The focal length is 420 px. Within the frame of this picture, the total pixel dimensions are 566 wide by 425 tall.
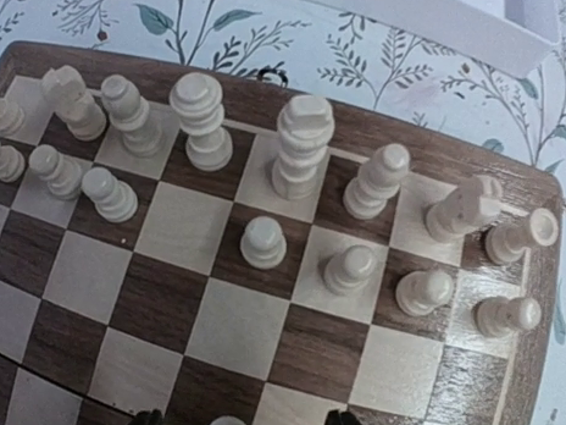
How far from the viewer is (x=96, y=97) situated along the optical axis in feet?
0.544

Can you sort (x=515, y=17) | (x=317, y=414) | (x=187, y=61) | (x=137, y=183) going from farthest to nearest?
(x=515, y=17)
(x=187, y=61)
(x=137, y=183)
(x=317, y=414)

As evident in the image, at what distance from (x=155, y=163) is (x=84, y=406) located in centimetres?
9.8

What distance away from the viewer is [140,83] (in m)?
0.168

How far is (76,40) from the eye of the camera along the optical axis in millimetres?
203

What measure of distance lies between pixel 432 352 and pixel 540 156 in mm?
130

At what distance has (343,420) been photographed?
0.285 feet

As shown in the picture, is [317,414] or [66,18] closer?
[317,414]

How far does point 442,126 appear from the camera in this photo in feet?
0.649

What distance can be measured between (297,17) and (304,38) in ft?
0.051

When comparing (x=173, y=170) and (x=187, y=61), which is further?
(x=187, y=61)

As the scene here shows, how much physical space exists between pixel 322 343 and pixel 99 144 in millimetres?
119

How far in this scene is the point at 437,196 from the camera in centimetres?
16.1

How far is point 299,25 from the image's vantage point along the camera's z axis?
211 mm

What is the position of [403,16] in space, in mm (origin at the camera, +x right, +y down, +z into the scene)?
(67, -105, 203)

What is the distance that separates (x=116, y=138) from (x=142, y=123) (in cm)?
3.1

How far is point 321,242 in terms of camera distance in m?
0.153

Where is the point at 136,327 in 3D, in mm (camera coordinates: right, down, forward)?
(-53, 42, 140)

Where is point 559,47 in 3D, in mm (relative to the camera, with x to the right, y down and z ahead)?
(186, -109, 222)

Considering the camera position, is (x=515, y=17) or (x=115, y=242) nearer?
(x=115, y=242)

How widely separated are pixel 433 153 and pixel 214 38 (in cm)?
12.6

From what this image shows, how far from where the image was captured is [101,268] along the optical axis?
145mm

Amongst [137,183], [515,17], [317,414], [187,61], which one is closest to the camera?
[317,414]
